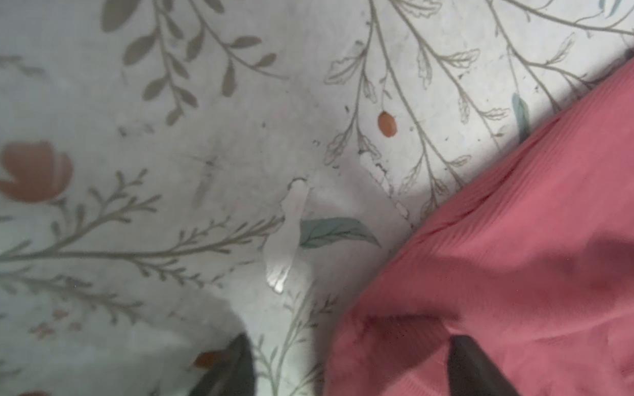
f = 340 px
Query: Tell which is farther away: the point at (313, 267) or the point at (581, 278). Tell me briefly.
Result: The point at (581, 278) is further away.
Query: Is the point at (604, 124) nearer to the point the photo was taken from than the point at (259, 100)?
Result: No
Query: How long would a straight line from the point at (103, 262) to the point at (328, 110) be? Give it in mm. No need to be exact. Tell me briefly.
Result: Roughly 60 mm in a straight line.
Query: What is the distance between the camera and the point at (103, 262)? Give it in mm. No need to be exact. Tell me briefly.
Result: It's roughly 82 mm from the lens.
